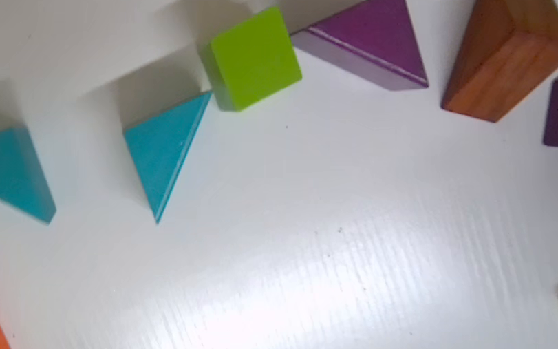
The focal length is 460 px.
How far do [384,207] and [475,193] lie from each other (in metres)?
0.045

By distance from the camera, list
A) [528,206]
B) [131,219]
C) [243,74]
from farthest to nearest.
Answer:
[528,206], [131,219], [243,74]

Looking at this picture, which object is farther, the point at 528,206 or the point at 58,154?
the point at 528,206

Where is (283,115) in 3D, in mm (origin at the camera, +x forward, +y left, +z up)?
(230, 0, 25)

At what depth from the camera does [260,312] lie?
0.240m

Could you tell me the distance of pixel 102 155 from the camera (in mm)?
205

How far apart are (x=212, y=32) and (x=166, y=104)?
1.41 inches

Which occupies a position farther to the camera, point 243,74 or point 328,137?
point 328,137

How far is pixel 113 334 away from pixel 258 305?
76 millimetres

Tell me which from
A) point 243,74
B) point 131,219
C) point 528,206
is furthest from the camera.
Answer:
point 528,206

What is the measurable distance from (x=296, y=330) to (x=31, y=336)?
5.40 inches

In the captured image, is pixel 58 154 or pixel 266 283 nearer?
pixel 58 154

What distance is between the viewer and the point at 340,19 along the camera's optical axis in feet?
0.666

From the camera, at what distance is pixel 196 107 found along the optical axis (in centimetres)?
18.7

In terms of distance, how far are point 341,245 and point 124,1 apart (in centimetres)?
15.1

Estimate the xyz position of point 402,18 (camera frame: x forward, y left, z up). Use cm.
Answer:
(21.1, -4.4, 5.6)

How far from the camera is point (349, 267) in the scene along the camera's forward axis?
252 mm

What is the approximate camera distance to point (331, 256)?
248 mm

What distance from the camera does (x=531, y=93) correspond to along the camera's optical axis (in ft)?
0.881

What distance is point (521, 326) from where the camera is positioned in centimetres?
28.7

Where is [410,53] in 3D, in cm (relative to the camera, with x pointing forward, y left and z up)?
(21.4, -4.8, 4.4)

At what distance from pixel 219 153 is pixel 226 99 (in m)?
0.031

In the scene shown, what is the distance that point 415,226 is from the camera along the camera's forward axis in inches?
10.22
